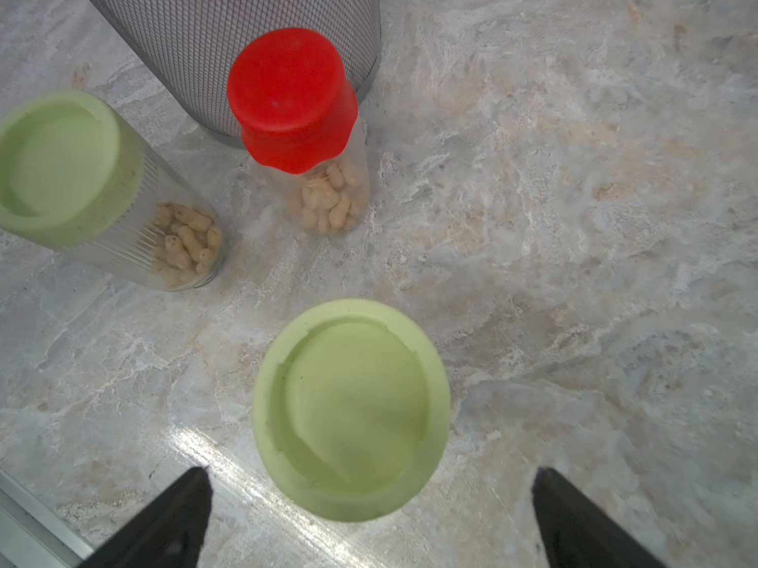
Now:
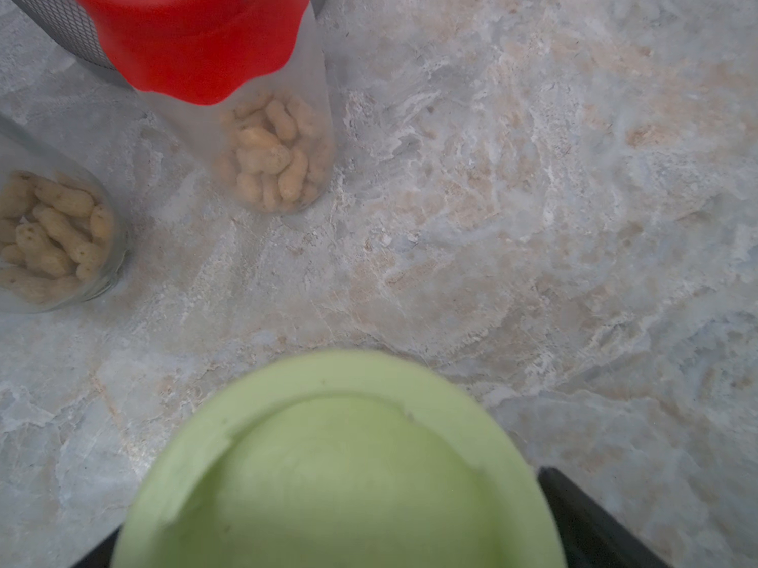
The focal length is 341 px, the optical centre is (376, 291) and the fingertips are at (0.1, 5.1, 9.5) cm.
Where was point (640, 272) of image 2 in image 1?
[596, 294]
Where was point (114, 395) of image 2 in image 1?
[208, 353]
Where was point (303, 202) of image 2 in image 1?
[345, 229]
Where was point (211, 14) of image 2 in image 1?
[305, 132]
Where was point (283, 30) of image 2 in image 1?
[341, 135]
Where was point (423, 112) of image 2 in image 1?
[436, 168]
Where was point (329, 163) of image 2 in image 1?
[365, 202]
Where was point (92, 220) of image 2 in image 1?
[209, 234]
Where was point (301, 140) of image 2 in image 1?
[346, 188]
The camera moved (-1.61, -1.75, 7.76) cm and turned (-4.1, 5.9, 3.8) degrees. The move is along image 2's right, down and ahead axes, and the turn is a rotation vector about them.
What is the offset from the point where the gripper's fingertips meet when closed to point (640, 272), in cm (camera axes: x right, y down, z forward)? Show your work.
In image 1: (596, 294)
Lens distortion: small
Without the rotation = (596, 294) rotated by (4.1, -5.9, -3.8) degrees = (549, 257)
Parallax in x = 549 - 640 = -91 px
Pixels from centre = 549 - 376 = 173 px
Depth = (focal length × move right - pixels from centre × move ahead) / parallax = (341 × (-1.61) - 173 × 7.76) / (-91) = (-549.01 - 1342.48) / (-91) = -1891.49 / (-91) = 20.8 cm
Right of the camera = (x - centre x) × depth / focal length = (640 - 376) × 20.8 / 341 = 16.1 cm
Down from the camera = (y - centre y) × depth / focal length = (272 - 291) × 20.8 / 341 = -1.2 cm
Offset = (right, down, depth) - fingertips = (16.1, -1.2, 20.8) - (0.1, 5.1, 9.5) = (16.0, -6.3, 11.3) cm
Between the fingers? no
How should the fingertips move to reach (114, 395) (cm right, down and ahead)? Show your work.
In image 1: (208, 353)
Lens distortion: small
Without the rotation = (208, 353) rotated by (4.1, -5.9, -3.8) degrees = (168, 344)
Parallax in x = 168 - 114 = 54 px
Pixels from centre = 168 - 376 = -208 px
Depth = (focal length × move right - pixels from centre × move ahead) / parallax = (341 × (-1.61) - (-208) × 7.76) / 54 = (-549.01 - (-1614.08)) / 54 = 1065.07 / 54 = 19.7 cm
Right of the camera ≈ -15.1 cm
Down from the camera ≈ 5.6 cm
Offset = (right, down, depth) - fingertips = (-15.1, 5.6, 19.7) - (0.1, 5.1, 9.5) = (-15.2, 0.5, 10.2) cm
Between the fingers? no
